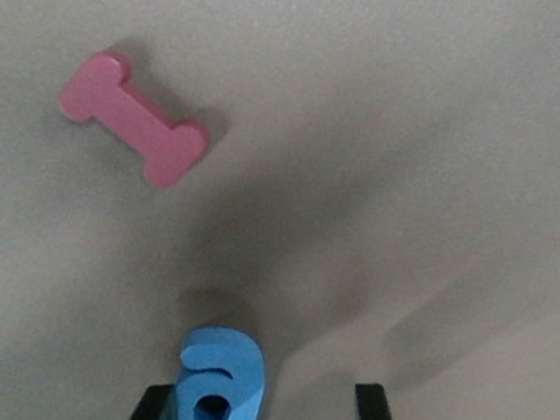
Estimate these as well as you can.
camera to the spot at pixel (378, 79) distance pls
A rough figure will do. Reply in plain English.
It's 5 inches away.
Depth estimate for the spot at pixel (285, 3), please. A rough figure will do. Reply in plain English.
Close to 5 inches.
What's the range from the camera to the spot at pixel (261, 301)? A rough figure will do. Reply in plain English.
I'd estimate 6 inches.
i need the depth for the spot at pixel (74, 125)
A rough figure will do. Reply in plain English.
It's about 6 inches away.
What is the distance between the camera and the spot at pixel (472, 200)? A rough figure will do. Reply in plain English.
Depth: 6 inches.
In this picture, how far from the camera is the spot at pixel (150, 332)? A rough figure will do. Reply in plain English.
That's 6 inches.
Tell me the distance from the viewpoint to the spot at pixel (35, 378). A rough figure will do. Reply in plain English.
That's 6 inches.
